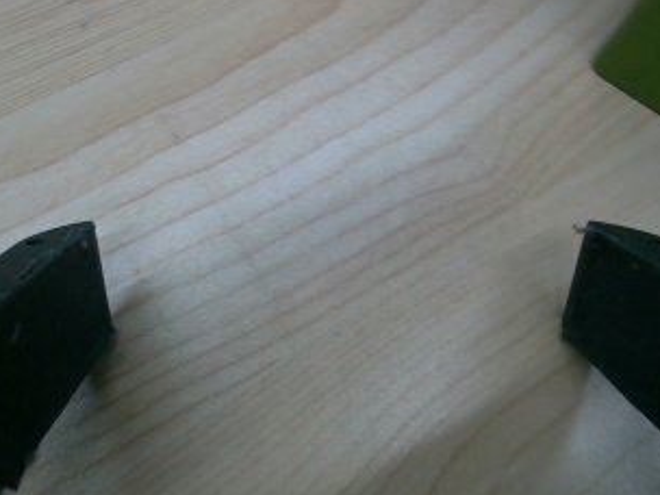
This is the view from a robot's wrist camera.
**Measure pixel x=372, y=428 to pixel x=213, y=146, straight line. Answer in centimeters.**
7.1 cm

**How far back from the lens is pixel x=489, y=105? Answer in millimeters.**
118 mm

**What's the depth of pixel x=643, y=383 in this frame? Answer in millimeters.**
74 mm

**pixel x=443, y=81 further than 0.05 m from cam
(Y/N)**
Y

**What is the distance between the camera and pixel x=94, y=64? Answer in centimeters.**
11.8 cm

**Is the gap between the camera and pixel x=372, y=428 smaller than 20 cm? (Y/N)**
Y

